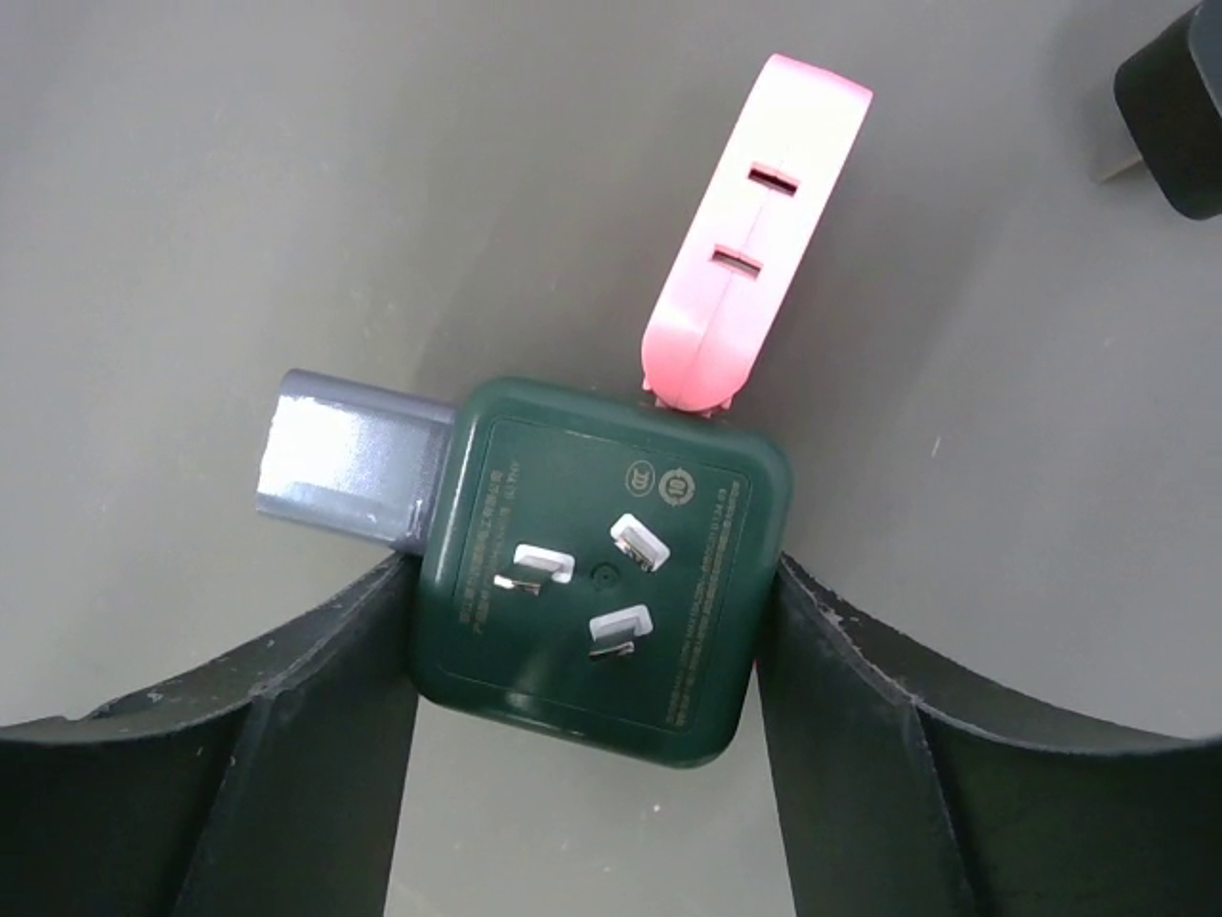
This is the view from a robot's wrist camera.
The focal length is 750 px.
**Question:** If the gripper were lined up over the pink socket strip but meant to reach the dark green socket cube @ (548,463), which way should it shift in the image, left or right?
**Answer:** Left

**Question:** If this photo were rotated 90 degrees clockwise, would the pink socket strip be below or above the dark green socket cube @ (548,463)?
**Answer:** Below

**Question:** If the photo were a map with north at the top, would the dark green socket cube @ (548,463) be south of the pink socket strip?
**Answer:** Yes

